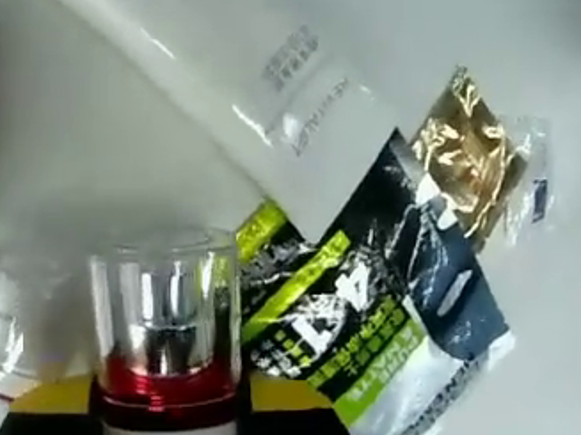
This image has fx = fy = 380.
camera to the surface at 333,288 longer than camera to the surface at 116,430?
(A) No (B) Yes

B

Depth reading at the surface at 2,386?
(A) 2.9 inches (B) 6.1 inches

A

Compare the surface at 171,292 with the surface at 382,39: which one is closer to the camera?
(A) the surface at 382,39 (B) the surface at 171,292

B

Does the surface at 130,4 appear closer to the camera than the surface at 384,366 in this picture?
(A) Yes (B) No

A

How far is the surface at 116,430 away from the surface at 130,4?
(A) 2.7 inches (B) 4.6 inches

B

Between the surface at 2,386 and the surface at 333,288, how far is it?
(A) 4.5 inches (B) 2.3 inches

A

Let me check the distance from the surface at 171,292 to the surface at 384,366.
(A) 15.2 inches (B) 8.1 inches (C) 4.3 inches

C

